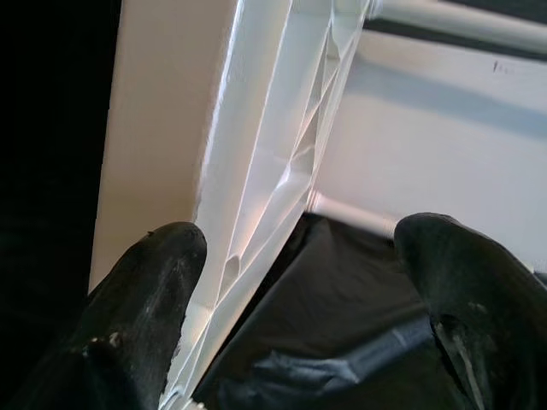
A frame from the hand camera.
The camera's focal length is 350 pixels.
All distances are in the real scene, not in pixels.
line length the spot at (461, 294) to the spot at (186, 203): 8.0 cm
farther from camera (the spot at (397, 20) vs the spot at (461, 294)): The spot at (397, 20)
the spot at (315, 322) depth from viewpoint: 29.1 cm
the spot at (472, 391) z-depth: 6.6 cm
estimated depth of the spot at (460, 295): 7.0 cm
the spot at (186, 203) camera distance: 11.0 cm
